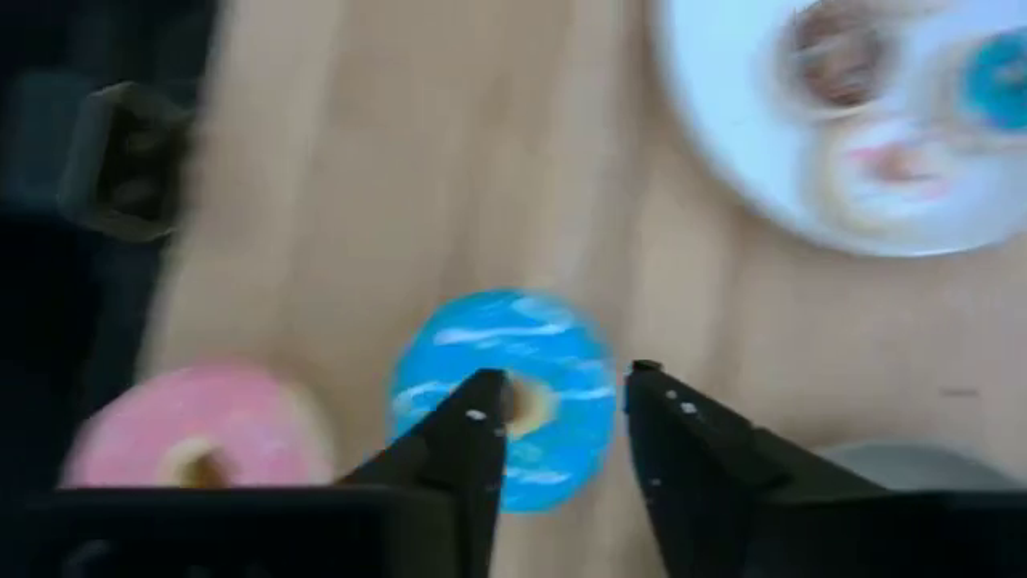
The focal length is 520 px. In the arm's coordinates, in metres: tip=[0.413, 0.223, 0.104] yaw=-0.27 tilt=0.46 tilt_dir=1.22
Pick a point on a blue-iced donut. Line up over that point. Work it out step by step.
Blue-iced donut: pixel (562, 341)
Going straight down, the gripper lands at: (539, 366)
Error right in the picture ≈ 0.008 m
Error up in the picture ≈ 0.008 m
Picture right, in the arm's axes = (cos(yaw), sin(yaw)) = (cos(-0.27), sin(-0.27)) = (0.964, -0.267)
Picture up, in the arm's axes = (-sin(yaw), cos(yaw)) = (0.267, 0.964)
Move = error right * picture right + error up * picture up = 0.008 * (0.964, -0.267) + 0.008 * (0.267, 0.964) = (0.010, 0.006) m
New position = tip + move = (0.413, 0.223) + (0.010, 0.006) = (0.423, 0.229) m
Length of the move = sqrt(0.010^2 + 0.006^2) = 0.012 m
Lined up before the move (within 0.02 m)? 0.012 < 0.02, so yes
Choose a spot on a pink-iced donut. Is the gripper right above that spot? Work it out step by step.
Pink-iced donut: pixel (201, 442)
Going straight down, the gripper lands at: (539, 366)
Error right in the picture ≈ -0.109 m
Error up in the picture ≈ -0.025 m
Picture right, in the arm's axes = (cos(yaw), sin(yaw)) = (cos(-0.27), sin(-0.27)) = (0.964, -0.267)
Picture up, in the arm's axes = (-sin(yaw), cos(yaw)) = (0.267, 0.964)
Move = error right * picture right + error up * picture up = -0.109 * (0.964, -0.267) + (-0.025) * (0.267, 0.964) = (-0.112, 0.005) m
New position = tip + move = (0.413, 0.223) + (-0.112, 0.005) = (0.301, 0.228) m
Length of the move = sqrt((-0.112)^2 + 0.005^2) = 0.112 m
Lined up (within 0.02 m)? 0.112 >= 0.02, so no
